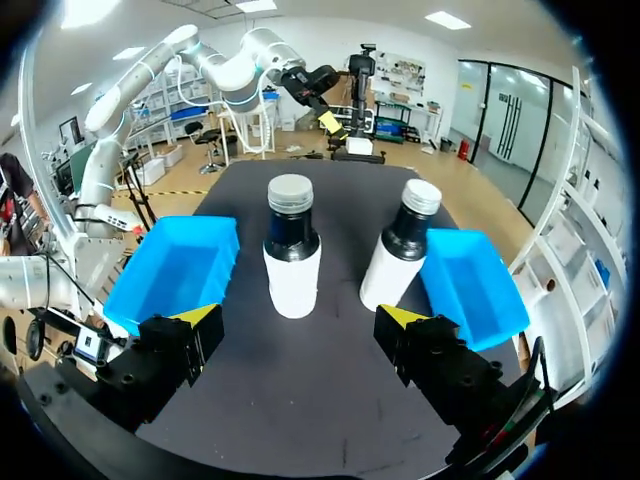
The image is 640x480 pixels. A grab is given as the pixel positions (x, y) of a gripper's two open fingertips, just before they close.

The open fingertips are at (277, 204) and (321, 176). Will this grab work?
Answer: No

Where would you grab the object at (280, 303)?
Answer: [[258, 217], [323, 215]]

